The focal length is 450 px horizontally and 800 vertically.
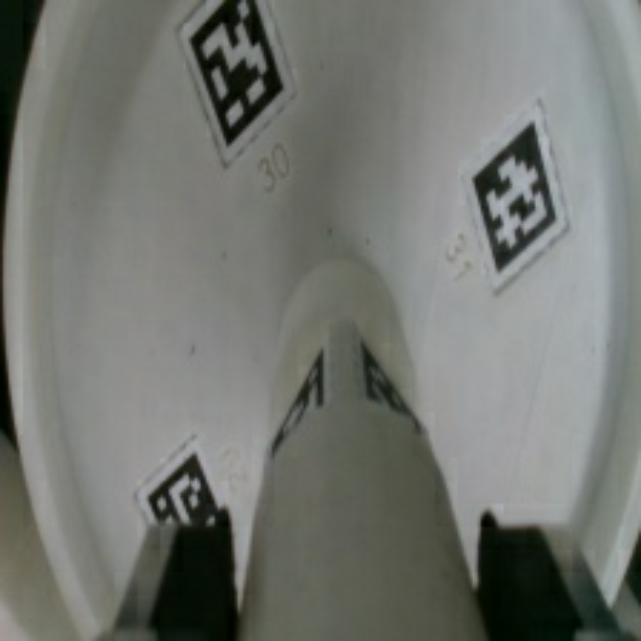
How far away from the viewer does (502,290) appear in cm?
14.9

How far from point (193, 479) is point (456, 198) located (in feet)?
0.341

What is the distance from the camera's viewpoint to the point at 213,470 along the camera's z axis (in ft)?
0.520

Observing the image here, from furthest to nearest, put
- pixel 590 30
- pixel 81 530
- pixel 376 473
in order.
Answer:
pixel 81 530 > pixel 590 30 > pixel 376 473

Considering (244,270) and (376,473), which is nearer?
(376,473)

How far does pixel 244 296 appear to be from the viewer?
0.147m

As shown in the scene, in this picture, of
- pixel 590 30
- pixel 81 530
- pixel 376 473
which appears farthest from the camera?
pixel 81 530

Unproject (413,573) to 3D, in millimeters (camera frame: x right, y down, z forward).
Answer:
(12, 20, 63)

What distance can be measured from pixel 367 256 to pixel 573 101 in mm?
67

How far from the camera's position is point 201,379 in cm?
15.2

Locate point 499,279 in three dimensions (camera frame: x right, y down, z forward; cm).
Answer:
(5.7, -0.7, 14.8)

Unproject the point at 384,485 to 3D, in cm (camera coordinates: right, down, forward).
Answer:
(1.0, 1.5, 7.2)

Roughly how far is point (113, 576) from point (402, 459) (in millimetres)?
131

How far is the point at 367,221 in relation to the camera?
14.4 centimetres

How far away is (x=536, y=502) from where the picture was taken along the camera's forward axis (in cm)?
16.2

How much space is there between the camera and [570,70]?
0.136 m

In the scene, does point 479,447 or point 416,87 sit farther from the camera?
point 479,447

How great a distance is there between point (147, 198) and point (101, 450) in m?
0.053

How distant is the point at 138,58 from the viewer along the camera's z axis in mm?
133

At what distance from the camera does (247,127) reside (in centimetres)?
13.8

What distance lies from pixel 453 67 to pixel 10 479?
0.552 ft

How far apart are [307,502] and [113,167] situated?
0.330ft

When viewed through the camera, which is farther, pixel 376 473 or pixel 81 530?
pixel 81 530
